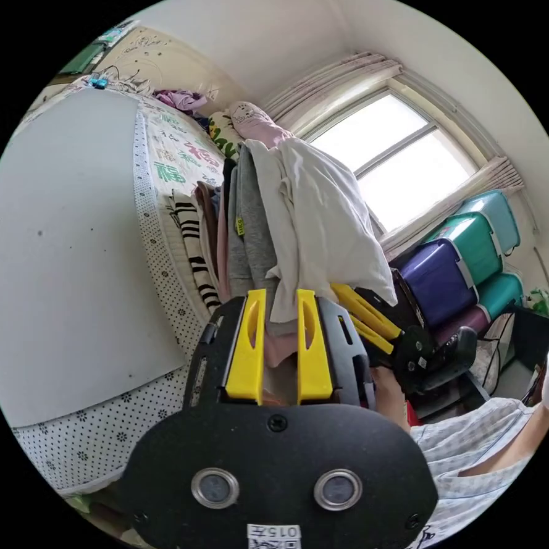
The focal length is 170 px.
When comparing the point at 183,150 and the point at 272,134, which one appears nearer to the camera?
the point at 183,150

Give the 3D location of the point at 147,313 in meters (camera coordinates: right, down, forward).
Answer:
(-0.161, 0.046, 0.182)

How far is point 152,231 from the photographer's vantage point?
269 mm

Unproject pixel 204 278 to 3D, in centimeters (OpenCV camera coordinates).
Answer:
(-12.5, 0.5, 29.4)

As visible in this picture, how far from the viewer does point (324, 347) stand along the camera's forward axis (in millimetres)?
75

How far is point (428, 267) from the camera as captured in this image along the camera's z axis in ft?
2.291

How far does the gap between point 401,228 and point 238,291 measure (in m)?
1.437

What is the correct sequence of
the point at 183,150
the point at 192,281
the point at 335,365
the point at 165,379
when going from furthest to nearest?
the point at 183,150
the point at 192,281
the point at 165,379
the point at 335,365

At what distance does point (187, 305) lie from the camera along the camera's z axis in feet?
0.779

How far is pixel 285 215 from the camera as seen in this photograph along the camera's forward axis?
0.824ft

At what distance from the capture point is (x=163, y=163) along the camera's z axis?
1.353ft

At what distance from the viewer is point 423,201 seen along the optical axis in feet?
4.111

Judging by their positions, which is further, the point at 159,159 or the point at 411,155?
the point at 411,155

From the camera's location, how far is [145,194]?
0.976 feet

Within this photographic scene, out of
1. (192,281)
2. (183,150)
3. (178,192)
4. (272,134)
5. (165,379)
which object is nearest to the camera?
(165,379)

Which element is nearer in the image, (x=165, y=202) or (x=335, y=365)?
(x=335, y=365)

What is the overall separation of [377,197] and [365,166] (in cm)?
37.7

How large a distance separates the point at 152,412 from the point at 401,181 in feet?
7.188

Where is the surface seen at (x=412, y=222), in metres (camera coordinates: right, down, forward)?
(1.079, -0.436, 1.066)

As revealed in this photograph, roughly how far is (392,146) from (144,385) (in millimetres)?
2412

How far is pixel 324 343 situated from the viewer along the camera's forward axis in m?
0.077

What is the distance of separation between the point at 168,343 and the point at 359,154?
2.235 m

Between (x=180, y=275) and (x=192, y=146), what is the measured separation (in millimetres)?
838
